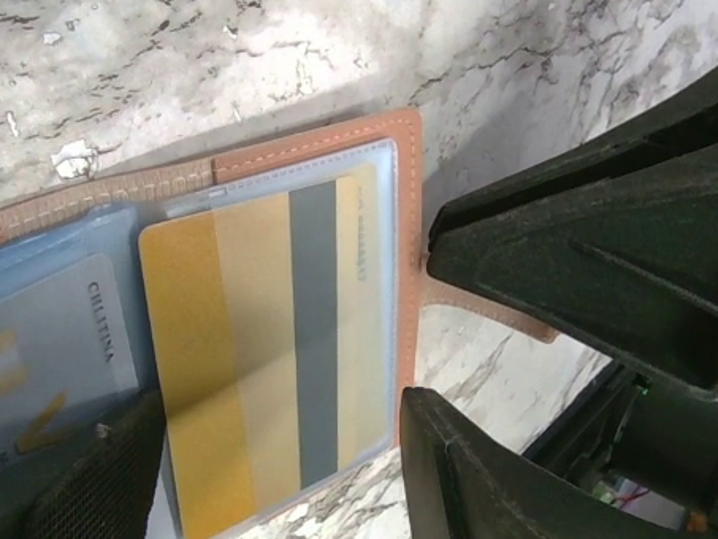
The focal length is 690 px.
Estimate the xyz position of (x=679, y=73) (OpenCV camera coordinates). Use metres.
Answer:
(0.146, -0.089, 0.331)

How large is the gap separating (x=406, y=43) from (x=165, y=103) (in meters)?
0.07

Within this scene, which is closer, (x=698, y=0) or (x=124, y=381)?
(x=124, y=381)

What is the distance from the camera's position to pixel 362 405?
198 mm

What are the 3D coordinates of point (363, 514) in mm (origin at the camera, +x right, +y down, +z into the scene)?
(2, 88, 243)

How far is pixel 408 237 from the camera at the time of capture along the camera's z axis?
193mm

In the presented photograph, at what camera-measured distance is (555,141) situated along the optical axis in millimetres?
261

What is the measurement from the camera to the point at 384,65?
0.18m

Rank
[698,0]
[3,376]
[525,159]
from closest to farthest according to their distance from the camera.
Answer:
[3,376] < [525,159] < [698,0]

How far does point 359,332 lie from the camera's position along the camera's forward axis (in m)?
0.19

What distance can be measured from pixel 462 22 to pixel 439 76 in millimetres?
16

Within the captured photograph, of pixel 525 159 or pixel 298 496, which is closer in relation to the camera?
pixel 298 496

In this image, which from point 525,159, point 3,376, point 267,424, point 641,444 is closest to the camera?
point 3,376

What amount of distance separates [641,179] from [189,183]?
0.10 m

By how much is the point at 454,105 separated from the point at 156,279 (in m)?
0.11

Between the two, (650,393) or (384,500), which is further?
(650,393)

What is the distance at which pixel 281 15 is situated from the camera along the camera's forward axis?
0.15 meters

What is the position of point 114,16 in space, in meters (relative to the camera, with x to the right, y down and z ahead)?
(-0.044, -0.045, 0.123)

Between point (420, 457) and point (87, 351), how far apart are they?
0.07 metres

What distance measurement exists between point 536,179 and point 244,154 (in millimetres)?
79

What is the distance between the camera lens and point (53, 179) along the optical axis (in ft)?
0.40

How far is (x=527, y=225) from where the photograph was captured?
0.17 m

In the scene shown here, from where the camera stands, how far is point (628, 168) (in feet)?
0.60
